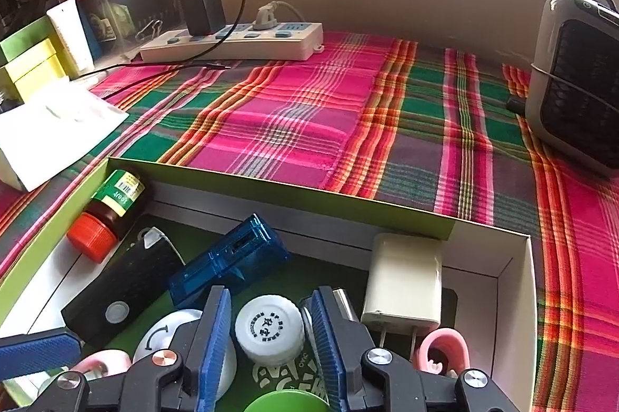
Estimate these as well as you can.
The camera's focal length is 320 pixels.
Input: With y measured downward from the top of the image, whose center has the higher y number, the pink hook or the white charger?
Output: the pink hook
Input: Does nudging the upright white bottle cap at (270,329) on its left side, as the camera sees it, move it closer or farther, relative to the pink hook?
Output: closer
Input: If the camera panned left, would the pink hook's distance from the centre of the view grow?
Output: yes
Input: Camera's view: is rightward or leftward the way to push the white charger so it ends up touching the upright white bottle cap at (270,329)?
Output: leftward
